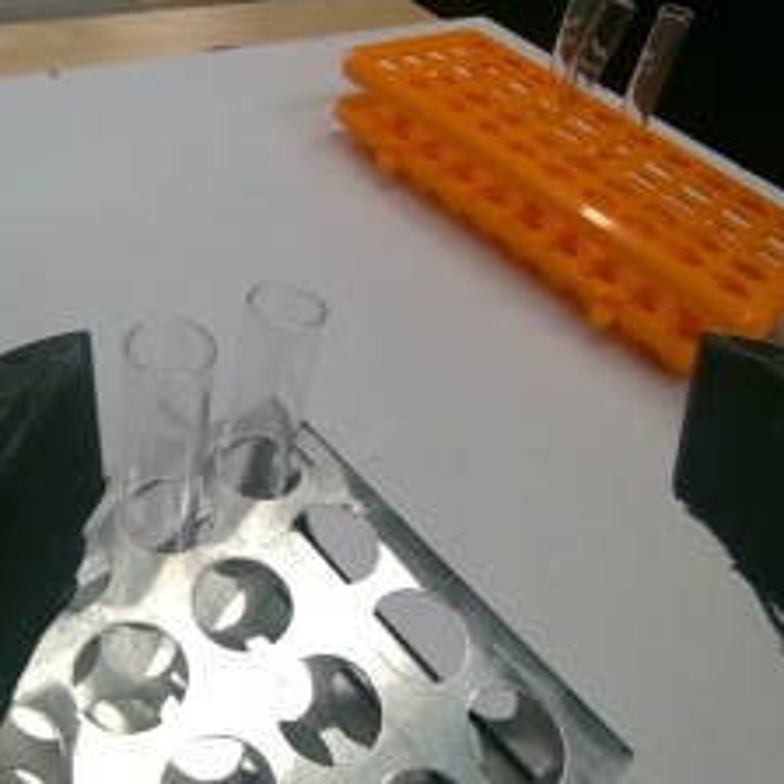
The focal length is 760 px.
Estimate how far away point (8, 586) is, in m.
0.07
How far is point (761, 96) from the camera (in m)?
1.03
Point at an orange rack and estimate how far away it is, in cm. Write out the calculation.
Pixel: (684, 260)
Opposite edges: (348, 60), (776, 320)
Apparent size = sqrt((776 - 348)^2 + (320 - 60)^2) = 501 px
Actual size: about 23.7 cm
Depth = focal length * actual size / apparent size = 760 * 23.7 / 501 = 36.0 cm
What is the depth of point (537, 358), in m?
0.33
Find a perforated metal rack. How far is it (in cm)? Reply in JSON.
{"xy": [288, 652], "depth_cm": 13.3}
